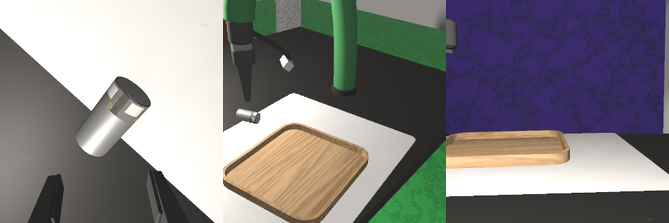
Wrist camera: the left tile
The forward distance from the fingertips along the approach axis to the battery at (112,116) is 4.7 cm.
